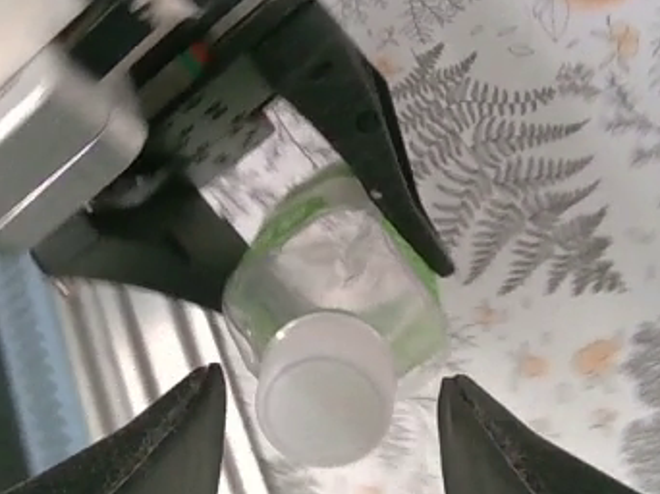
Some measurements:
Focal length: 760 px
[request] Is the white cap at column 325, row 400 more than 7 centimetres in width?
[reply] no
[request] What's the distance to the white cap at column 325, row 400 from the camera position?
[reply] about 6.7 inches
